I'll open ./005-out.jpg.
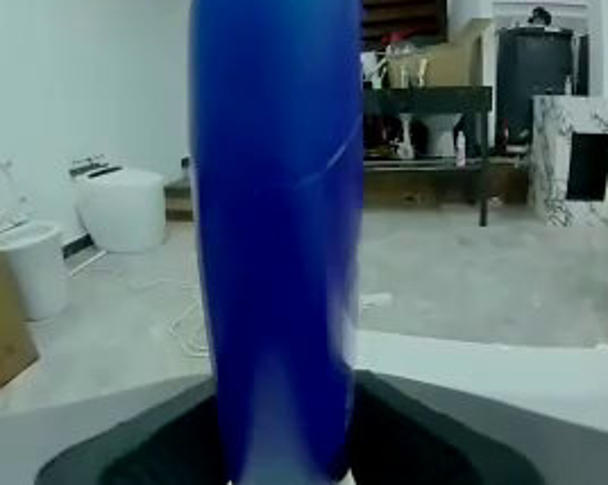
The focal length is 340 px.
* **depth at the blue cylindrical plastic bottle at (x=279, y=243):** 0.08 metres
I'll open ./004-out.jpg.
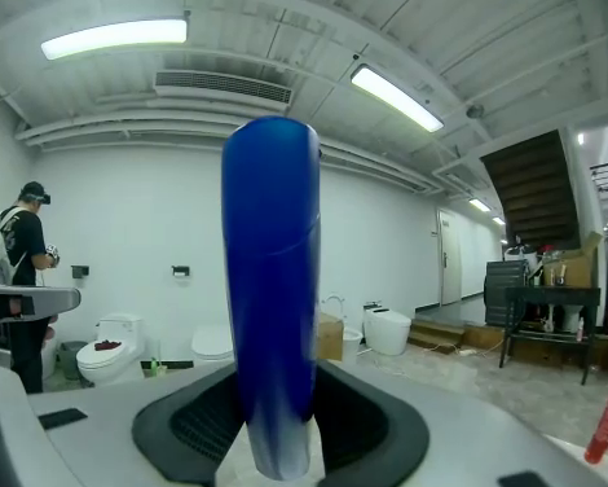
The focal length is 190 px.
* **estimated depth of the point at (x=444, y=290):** 3.74 metres
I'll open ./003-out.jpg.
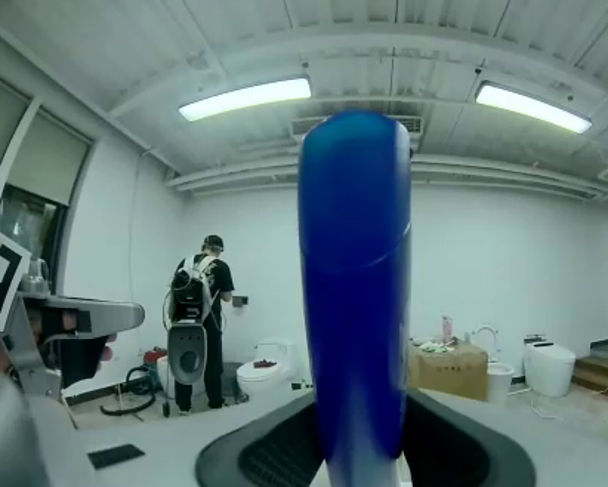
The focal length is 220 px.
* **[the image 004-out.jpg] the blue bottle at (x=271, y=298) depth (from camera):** 0.08 metres
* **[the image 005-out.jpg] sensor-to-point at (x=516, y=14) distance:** 6.15 metres
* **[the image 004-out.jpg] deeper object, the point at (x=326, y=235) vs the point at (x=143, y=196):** the point at (x=326, y=235)
